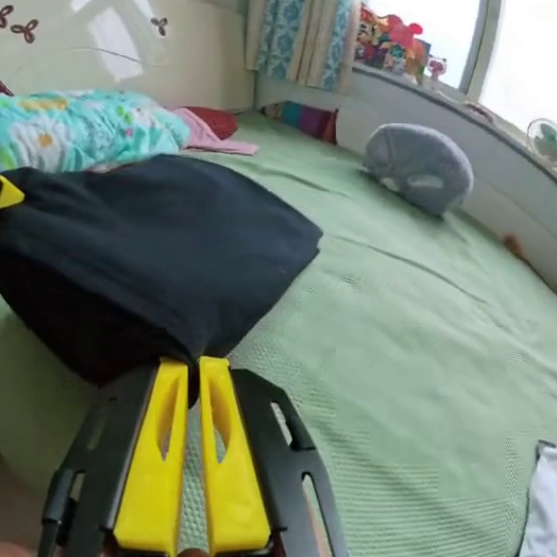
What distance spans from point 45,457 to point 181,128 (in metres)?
0.83

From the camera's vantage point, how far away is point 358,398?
0.35m

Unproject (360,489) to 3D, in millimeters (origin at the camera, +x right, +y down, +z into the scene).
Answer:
(99, 208, 257)

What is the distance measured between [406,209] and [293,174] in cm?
40.8

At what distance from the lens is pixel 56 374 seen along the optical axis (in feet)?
0.87

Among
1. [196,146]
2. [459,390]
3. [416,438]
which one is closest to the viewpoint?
[416,438]

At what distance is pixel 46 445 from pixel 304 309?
0.38 meters

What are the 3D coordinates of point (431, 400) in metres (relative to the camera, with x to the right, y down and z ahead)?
(0.222, 0.151, 0.376)

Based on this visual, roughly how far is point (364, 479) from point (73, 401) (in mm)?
333

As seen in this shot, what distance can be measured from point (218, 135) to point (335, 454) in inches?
43.26

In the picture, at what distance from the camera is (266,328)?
0.39 m

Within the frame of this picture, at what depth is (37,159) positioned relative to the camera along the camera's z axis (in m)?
0.40

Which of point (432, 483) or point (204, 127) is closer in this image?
point (432, 483)

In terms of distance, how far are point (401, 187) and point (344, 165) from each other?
25.0cm

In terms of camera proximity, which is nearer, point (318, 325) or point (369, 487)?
point (369, 487)

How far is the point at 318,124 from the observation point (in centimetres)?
150.7

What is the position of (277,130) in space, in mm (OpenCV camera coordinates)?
(27, -723, 1423)

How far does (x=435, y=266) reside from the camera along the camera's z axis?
715 millimetres

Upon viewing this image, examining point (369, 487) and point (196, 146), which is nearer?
point (369, 487)

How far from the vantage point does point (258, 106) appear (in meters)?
1.60

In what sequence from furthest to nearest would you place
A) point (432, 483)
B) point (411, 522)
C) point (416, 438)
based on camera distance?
point (416, 438), point (432, 483), point (411, 522)

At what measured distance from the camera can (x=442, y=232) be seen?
0.99m

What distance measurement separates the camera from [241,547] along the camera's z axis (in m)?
0.05
